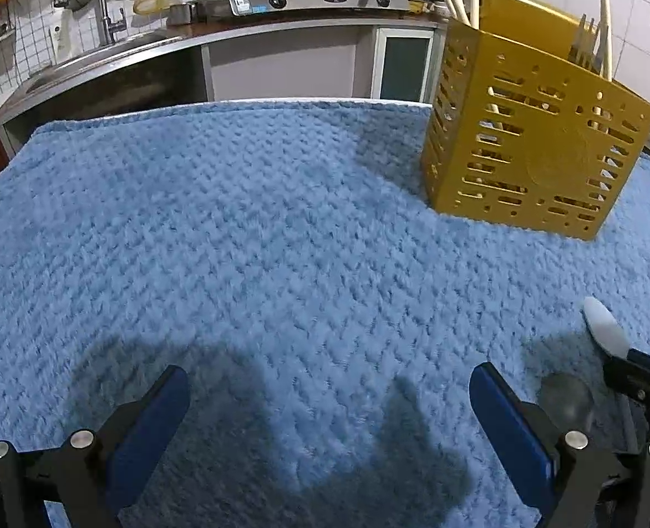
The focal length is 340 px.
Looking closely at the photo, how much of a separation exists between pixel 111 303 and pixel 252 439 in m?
0.112

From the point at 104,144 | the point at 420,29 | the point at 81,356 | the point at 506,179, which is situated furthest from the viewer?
the point at 420,29

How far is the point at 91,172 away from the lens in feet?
0.839

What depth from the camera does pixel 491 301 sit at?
17.7 centimetres

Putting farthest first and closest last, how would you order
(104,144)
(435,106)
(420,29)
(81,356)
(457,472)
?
(420,29) > (104,144) > (435,106) > (81,356) > (457,472)

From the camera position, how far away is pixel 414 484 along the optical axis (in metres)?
0.115

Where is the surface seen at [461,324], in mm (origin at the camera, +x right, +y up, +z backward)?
(71, -31, -167)

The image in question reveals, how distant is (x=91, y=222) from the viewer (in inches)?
8.27

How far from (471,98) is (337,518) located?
0.706 feet

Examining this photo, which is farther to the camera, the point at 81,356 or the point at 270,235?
the point at 270,235

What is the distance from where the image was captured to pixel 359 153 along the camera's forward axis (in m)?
0.276

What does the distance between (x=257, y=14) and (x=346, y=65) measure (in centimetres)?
39.5

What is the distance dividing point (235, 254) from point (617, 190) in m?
0.276

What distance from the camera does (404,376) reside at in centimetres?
14.8

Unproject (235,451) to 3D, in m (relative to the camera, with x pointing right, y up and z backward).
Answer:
(-0.037, -0.077, -0.122)

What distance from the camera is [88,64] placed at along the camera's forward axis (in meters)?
0.653

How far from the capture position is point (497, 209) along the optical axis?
0.712ft

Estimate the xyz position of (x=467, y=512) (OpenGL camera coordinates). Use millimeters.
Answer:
(59, -102, -105)

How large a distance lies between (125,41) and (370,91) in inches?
35.81

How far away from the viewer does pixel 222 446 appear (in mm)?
123

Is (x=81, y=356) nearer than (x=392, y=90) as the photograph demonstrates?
Yes

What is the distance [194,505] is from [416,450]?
95 millimetres

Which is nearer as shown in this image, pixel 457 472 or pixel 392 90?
pixel 457 472
